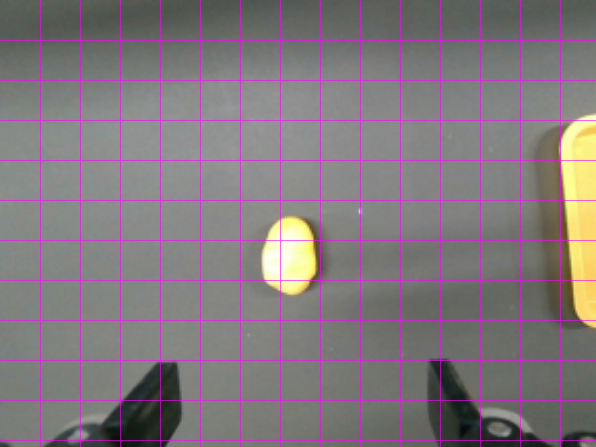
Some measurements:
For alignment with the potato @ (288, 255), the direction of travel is left.
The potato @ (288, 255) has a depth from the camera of 511 millimetres.
